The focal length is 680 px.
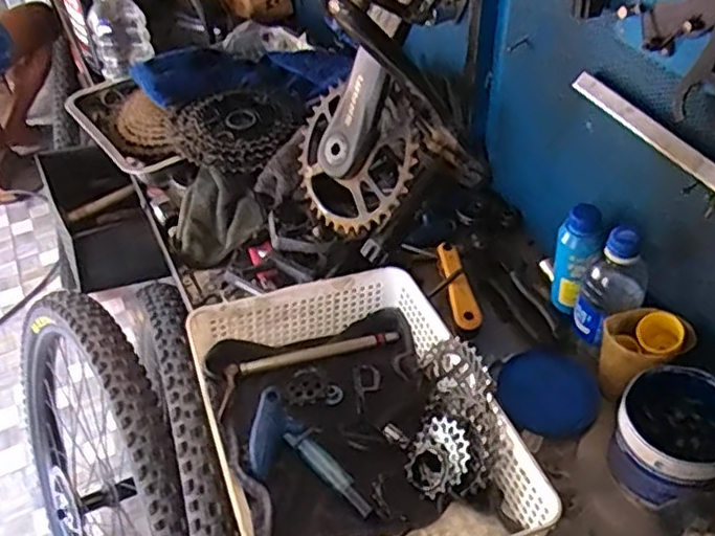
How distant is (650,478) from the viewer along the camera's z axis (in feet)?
1.950

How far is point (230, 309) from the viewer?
0.698m

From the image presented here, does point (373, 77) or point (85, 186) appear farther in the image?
point (85, 186)

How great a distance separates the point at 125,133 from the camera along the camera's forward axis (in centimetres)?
96.4

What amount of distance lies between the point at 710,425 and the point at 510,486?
0.659 ft

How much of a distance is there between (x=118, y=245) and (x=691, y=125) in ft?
2.918

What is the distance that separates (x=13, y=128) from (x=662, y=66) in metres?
2.423

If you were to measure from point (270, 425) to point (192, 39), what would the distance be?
2.868 feet

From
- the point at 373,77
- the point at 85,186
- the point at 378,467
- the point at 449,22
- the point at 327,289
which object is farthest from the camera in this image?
the point at 85,186

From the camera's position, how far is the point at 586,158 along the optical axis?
0.727 metres

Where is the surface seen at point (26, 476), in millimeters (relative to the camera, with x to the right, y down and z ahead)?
(-777, 491, 1600)

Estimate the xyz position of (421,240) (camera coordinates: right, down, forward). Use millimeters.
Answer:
(82, -36, 874)

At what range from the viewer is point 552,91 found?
741 mm

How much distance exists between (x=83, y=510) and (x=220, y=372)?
23.52 inches

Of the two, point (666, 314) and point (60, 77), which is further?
point (60, 77)

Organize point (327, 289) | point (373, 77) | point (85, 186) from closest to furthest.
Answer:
1. point (373, 77)
2. point (327, 289)
3. point (85, 186)

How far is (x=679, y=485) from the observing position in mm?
577

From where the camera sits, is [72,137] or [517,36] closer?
[517,36]

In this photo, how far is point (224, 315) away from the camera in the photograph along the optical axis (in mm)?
699

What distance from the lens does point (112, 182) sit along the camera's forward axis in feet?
4.290

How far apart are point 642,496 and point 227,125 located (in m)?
0.656

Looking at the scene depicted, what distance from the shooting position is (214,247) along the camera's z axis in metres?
0.900

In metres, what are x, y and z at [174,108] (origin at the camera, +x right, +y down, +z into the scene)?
(-0.255, -0.222, 0.947)
